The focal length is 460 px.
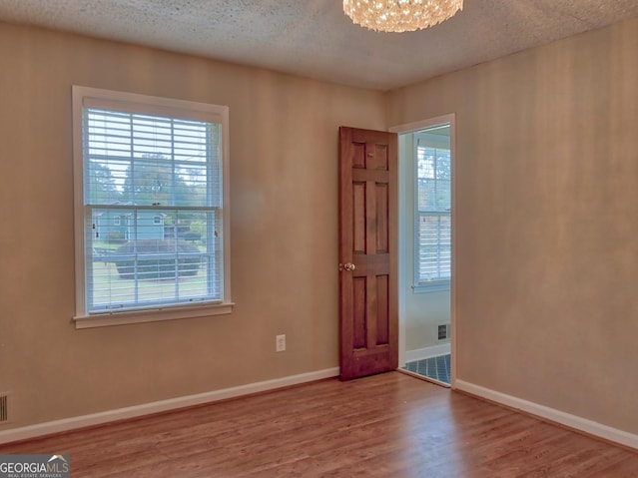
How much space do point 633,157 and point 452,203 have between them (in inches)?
52.1

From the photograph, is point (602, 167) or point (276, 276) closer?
point (602, 167)

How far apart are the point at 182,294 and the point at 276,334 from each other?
86 cm

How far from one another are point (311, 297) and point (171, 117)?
1834 millimetres

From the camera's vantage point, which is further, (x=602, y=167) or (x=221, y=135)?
(x=221, y=135)

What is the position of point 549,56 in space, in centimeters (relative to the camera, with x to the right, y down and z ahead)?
(157, -124, 316)

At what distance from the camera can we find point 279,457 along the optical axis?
265 cm

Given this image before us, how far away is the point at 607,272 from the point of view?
2.87 metres

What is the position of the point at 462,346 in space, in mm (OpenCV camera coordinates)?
(1172, 879, 3783)

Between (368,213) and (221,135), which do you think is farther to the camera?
(368,213)

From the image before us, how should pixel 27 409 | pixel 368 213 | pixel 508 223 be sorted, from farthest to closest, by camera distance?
1. pixel 368 213
2. pixel 508 223
3. pixel 27 409

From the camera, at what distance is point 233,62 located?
11.7 feet

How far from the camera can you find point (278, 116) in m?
3.80

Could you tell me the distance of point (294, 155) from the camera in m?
3.89

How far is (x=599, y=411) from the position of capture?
2912mm

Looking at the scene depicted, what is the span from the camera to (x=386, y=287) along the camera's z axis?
168 inches

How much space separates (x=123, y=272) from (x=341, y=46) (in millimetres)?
2173

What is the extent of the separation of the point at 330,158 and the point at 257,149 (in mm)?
721

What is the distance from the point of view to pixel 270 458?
104 inches

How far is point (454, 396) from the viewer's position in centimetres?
364

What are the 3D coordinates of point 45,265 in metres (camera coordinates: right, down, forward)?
(-1.73, 0.17, 2.93)

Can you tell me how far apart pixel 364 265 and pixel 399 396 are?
3.72 feet

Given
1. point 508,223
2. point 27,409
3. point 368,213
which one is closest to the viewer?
point 27,409
